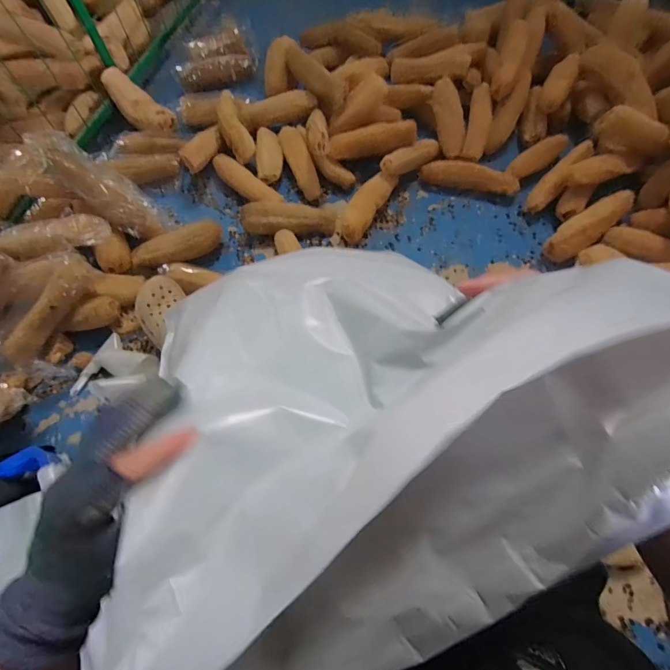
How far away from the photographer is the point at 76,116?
1.104 meters

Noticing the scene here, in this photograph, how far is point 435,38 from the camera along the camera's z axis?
1.211 m

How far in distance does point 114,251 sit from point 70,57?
0.703 metres

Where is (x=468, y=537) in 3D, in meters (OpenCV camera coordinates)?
(0.067, 0.101, 0.186)

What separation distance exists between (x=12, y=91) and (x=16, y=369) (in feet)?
2.734

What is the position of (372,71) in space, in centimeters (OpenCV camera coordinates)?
(10.6, -74.1, 104.2)

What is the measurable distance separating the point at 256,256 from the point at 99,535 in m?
0.846

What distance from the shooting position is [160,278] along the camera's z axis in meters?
0.815

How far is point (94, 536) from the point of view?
0.223m

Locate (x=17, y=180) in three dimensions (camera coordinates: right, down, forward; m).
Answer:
(-0.760, -0.369, 0.888)

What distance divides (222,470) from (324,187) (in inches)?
37.88

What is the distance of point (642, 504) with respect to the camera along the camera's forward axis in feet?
0.520

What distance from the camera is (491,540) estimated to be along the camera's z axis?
0.182 m

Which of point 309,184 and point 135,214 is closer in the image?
point 135,214

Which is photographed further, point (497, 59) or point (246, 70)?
point (246, 70)

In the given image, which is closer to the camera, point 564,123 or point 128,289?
point 128,289

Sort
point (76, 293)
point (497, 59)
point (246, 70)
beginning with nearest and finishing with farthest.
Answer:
point (76, 293) → point (497, 59) → point (246, 70)

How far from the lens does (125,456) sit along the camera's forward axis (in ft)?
0.766

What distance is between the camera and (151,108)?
1.098m

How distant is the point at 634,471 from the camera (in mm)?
159

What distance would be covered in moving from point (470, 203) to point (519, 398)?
96.5cm

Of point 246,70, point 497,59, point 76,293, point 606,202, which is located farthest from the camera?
point 246,70

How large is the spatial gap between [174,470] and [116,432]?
0.046m
